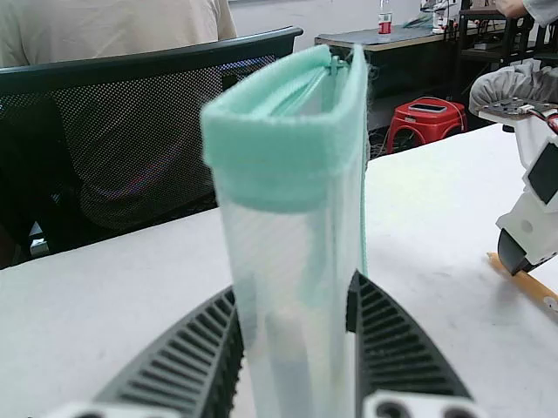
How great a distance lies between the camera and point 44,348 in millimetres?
340

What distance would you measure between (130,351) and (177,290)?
70 mm

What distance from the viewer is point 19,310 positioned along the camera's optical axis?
1.292ft

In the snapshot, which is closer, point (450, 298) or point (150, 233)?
point (450, 298)

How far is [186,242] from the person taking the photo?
1.444 feet

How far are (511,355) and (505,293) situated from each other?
2.71 inches

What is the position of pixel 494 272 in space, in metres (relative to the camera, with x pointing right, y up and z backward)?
(0.198, -0.061, -0.366)

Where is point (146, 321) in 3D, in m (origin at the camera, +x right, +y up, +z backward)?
(-0.117, -0.100, -0.343)

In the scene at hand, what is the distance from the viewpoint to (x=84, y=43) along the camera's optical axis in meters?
0.67

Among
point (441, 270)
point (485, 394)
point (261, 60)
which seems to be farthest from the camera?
point (261, 60)

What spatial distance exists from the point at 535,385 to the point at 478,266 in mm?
127

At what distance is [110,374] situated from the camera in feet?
0.98

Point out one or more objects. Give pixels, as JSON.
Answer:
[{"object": "black chair", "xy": [105, 131]}, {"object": "red stool", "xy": [427, 117]}, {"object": "pouch", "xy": [288, 166]}]

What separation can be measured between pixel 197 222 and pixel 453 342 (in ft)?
0.99

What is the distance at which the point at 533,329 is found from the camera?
0.31 meters

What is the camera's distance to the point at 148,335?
1.074 feet

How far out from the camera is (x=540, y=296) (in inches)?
12.82

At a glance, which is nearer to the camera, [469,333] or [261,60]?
[469,333]
